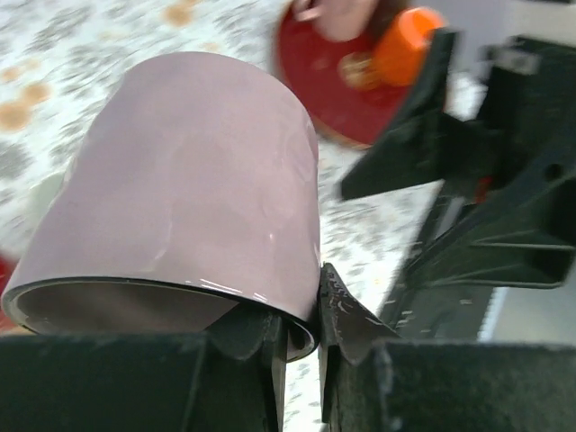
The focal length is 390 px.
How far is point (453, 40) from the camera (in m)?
0.23
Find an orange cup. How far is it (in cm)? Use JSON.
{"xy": [400, 51], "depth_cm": 57.6}
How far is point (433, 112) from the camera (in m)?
0.25
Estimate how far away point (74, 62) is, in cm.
50.4
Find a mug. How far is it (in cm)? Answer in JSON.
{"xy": [177, 231], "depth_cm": 9.1}
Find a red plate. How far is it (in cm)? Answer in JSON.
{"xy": [352, 103], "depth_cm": 60.2}
